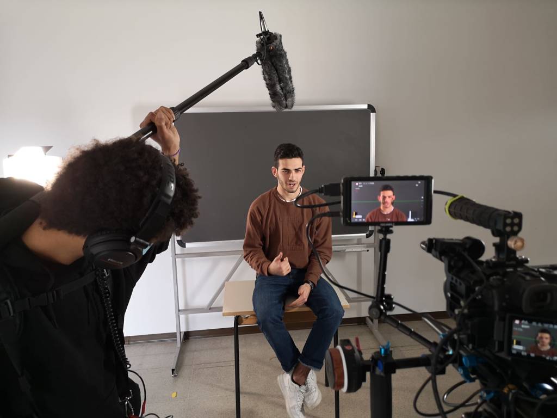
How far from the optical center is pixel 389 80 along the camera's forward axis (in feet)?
8.42

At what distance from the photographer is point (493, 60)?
8.64ft

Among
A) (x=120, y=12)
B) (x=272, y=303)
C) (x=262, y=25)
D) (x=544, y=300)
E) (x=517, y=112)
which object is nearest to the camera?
(x=544, y=300)

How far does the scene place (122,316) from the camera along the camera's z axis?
1060mm

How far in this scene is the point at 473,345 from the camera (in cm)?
59

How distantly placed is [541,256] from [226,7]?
3.19 meters

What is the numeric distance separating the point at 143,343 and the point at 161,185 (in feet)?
7.77

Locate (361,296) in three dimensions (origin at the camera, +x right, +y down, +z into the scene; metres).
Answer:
(0.67, 0.71, 2.74)

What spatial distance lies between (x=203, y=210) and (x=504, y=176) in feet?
7.90

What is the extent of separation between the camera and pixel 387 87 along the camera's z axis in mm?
2574

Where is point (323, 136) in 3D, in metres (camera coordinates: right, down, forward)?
(0.33, -0.53, 2.49)

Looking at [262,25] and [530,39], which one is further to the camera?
[530,39]

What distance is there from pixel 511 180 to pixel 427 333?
1411 mm

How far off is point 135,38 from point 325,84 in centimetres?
135

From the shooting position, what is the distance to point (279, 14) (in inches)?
94.3

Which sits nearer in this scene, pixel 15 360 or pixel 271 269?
pixel 15 360

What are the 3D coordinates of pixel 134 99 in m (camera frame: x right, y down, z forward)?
(-1.00, -0.76, 2.38)

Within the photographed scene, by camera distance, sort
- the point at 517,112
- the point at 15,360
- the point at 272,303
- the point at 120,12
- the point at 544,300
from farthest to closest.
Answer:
the point at 517,112, the point at 120,12, the point at 272,303, the point at 15,360, the point at 544,300

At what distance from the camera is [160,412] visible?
74.7 inches

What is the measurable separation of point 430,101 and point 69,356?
2.73 metres

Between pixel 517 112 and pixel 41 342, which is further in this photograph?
pixel 517 112

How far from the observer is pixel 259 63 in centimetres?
135

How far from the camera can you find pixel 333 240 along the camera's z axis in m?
2.64
